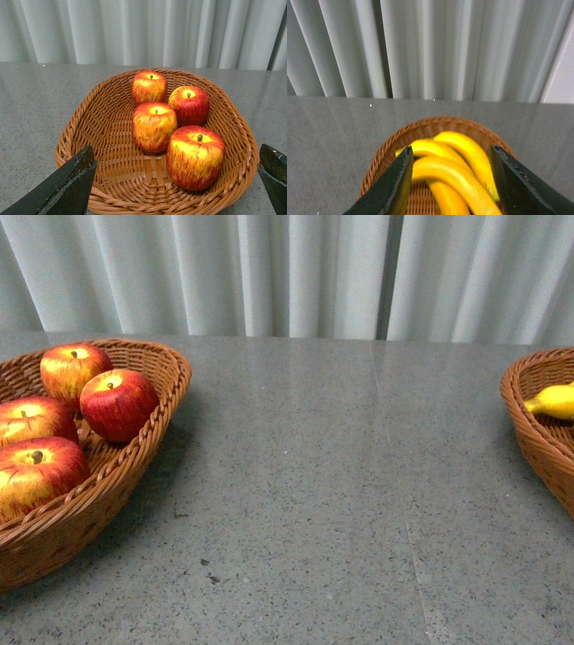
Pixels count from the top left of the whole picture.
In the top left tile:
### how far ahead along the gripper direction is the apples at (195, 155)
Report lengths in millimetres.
71 millimetres

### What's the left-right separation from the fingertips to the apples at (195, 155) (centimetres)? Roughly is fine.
Right by 3 centimetres

